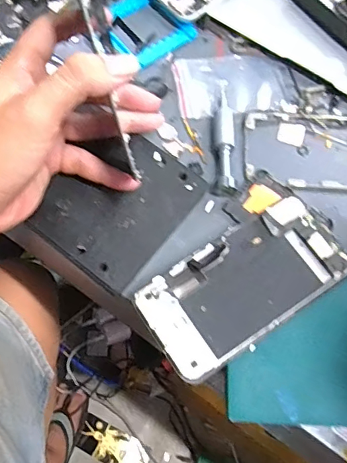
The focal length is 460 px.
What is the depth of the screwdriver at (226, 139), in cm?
37.0
